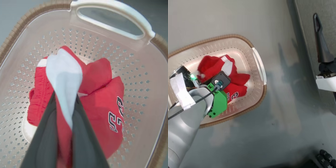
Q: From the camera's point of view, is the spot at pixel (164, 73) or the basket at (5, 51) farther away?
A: spot at pixel (164, 73)
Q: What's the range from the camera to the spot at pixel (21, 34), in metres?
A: 0.145
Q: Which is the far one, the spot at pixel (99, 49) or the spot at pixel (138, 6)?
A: spot at pixel (138, 6)
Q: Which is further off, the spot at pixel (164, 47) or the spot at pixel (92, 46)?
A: spot at pixel (92, 46)
